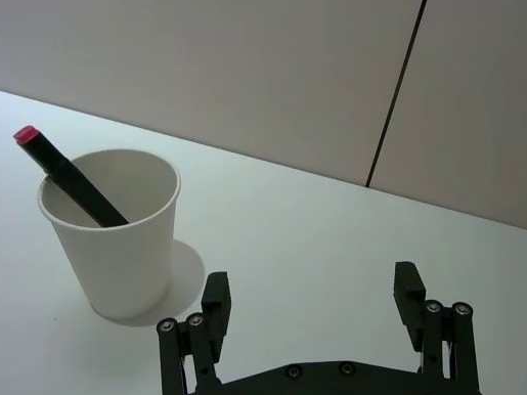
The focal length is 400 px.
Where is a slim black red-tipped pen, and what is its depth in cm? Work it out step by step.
Position in the image: (73, 183)
Edge pixels: (61, 189), (79, 171)
Span in pixels = √((79 − 61)² + (189 − 171)²) = 25 px
True span ≈ 1.7 cm
Distance from the camera = focal length × true span ÷ span in pixels = 400 × 1.7 ÷ 25 = 27.2 cm
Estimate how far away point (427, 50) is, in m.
0.396
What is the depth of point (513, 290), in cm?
41.0
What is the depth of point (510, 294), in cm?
40.4
